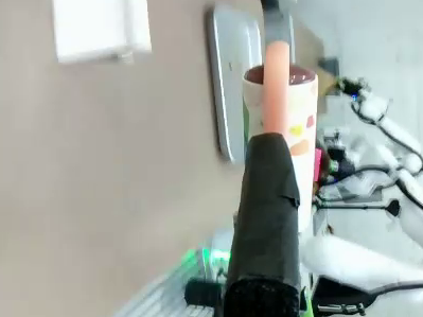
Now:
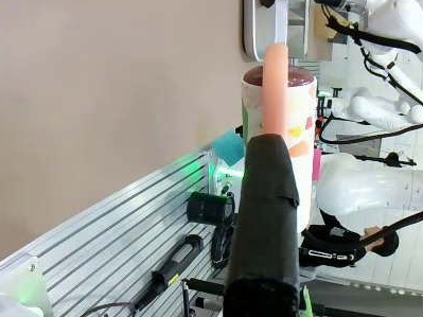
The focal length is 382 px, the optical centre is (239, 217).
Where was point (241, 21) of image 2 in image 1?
[214, 126]
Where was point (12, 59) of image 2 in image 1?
[5, 244]
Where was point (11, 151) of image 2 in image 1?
[17, 312]
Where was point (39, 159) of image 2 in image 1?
[40, 312]
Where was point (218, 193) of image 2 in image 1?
[214, 277]
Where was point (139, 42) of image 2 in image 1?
[113, 189]
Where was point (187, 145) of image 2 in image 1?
[170, 258]
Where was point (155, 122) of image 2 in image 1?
[137, 250]
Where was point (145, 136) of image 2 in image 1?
[129, 265]
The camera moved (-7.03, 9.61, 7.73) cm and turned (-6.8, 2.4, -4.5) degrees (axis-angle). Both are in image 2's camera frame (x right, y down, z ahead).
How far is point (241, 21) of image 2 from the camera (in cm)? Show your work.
In image 1: (214, 126)
Lens distortion: too large to triangulate
Depth: about 69.3 cm
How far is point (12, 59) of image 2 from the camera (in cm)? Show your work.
In image 1: (5, 244)
Lens distortion: too large to triangulate
Depth: about 25.3 cm
